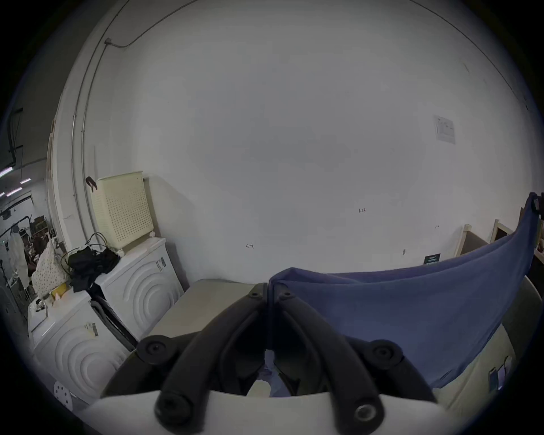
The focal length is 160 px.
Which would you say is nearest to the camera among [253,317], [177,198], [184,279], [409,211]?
[253,317]

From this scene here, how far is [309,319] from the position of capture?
68mm

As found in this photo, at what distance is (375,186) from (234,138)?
0.784 m

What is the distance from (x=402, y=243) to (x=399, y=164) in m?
0.469

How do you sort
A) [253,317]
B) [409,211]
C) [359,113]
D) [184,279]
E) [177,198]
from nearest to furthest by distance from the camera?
[253,317] → [359,113] → [409,211] → [177,198] → [184,279]

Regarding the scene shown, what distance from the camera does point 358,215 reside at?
0.774 metres

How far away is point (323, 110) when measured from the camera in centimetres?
65.2

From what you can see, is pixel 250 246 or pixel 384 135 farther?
pixel 250 246

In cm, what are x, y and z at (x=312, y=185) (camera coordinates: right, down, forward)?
(20.2, -16.6, 77.8)

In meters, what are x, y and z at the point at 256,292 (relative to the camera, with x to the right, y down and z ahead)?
(-0.010, 0.048, 0.095)

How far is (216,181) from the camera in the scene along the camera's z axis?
86.9cm

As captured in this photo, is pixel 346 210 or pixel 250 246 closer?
pixel 346 210

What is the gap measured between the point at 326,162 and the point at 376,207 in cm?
36.0

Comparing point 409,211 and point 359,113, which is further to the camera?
point 409,211

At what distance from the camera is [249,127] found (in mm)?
744

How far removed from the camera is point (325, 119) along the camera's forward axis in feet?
2.181

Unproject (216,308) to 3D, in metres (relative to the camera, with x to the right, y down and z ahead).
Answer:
(-0.312, 0.507, 0.779)

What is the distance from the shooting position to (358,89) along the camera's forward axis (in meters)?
0.570

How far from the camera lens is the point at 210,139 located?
80.1cm

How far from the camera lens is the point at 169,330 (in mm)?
592

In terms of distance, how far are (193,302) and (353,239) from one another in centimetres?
99.8

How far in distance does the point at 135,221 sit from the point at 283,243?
39.02 inches

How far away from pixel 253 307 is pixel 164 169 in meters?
1.176
